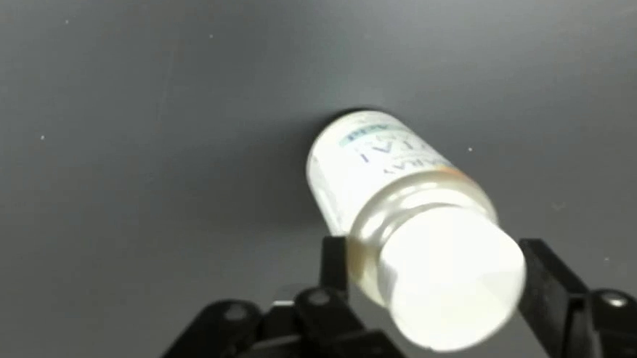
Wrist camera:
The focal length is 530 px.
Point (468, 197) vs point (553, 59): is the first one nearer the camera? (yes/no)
Yes
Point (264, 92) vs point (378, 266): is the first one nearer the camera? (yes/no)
No
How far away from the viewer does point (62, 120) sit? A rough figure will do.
Roughly 22 cm
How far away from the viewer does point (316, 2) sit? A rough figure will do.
Roughly 22 cm
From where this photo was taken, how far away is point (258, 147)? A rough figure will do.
Roughly 24 cm
